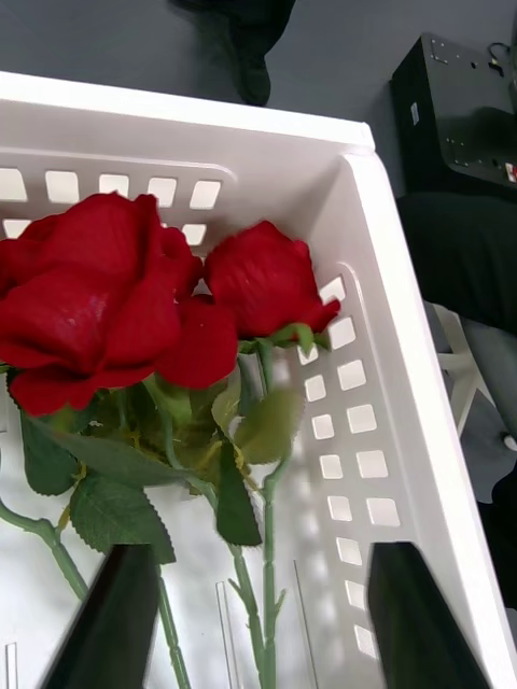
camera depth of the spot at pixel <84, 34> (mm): 1267
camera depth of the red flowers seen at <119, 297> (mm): 141
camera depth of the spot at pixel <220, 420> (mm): 191
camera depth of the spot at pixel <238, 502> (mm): 169
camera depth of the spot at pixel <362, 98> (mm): 1591
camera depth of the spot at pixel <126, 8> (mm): 1343
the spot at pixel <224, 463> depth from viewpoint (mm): 185
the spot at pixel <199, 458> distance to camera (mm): 201
